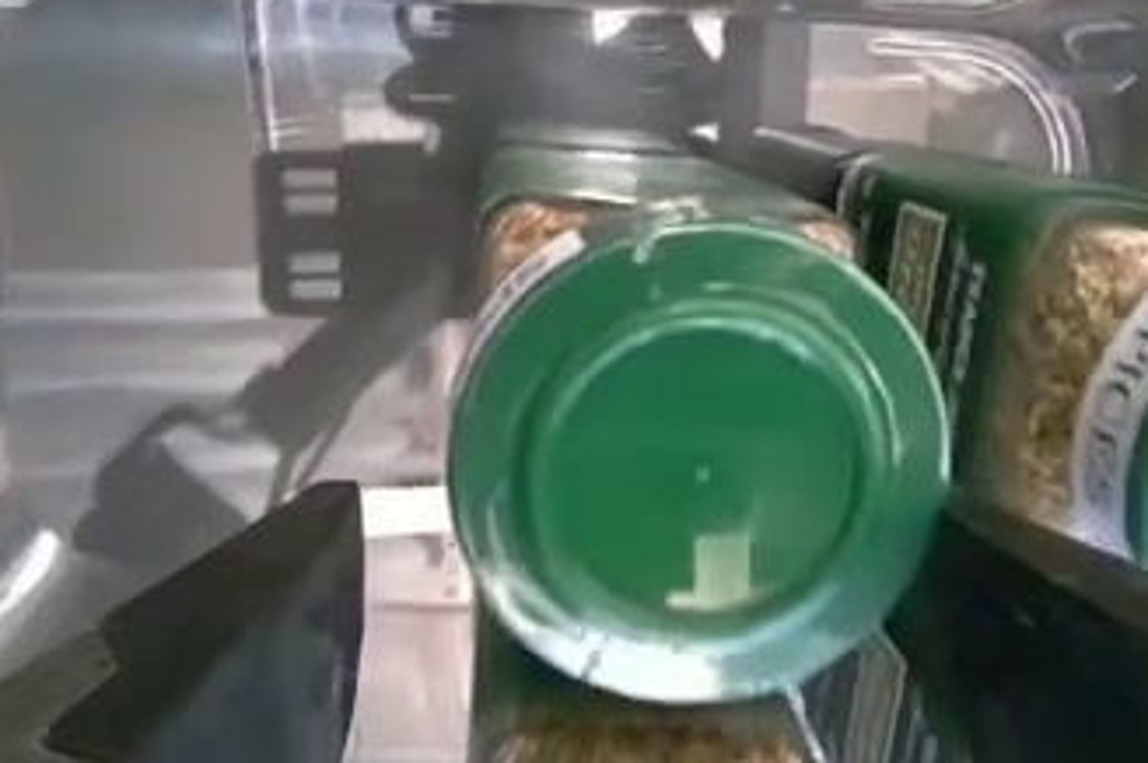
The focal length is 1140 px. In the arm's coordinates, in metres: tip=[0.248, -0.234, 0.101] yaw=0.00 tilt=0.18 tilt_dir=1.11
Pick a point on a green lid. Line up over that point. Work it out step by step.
Green lid: at (701, 407)
Where the gripper would land: (649, 532)
Gap right in the image: about 0.002 m
Gap up in the image: about 0.016 m
Image right, in the arm's axes = (cos(yaw), sin(yaw)) = (cos(0.00), sin(0.00)) = (1.000, 0.000)
Image up, in the arm's axes = (-sin(yaw), cos(yaw)) = (0.000, 1.000)
Move = gap right * image right + gap up * image up = 0.002 * (1.000, 0.000) + 0.016 * (0.000, 1.000) = (0.002, 0.016) m
Goal = tip + move = (0.248, -0.234) + (0.002, 0.016) = (0.250, -0.218) m
Length of the move = sqrt(0.002^2 + 0.016^2) = 0.016 m
Already lined up (within 0.02 m)? 0.016 < 0.02, so yes
